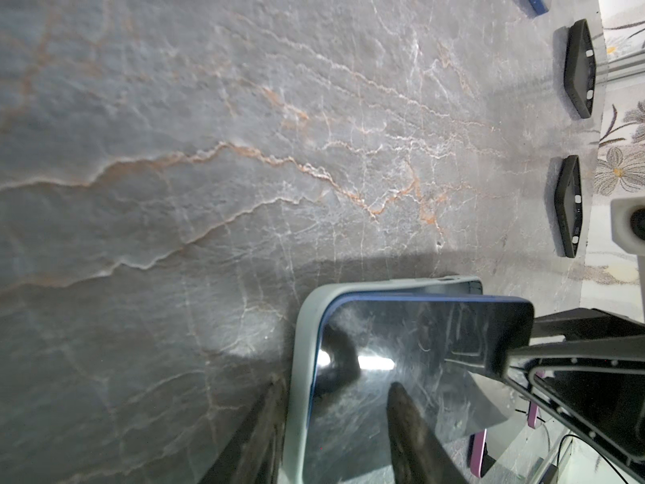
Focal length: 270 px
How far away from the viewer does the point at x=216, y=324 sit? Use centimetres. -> 8.4 centimeters
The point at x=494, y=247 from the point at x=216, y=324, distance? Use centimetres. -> 22.3 centimeters
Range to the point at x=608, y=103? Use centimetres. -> 59.8 centimeters
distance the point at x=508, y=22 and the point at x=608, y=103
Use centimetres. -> 66.4 centimeters
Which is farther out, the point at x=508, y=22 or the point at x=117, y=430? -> the point at x=508, y=22
